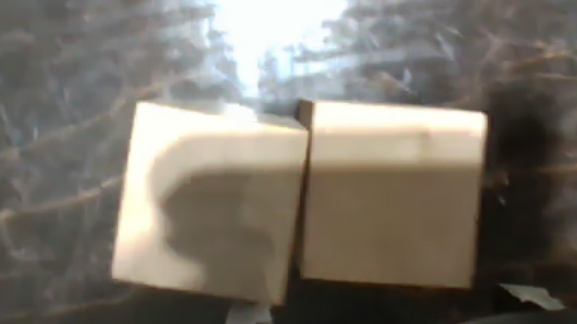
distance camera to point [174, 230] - 187 mm
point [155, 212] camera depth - 186 mm
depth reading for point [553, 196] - 243 mm
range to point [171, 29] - 228 mm
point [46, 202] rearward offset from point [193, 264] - 44 mm
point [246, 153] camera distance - 185 mm
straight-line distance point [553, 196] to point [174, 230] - 135 mm
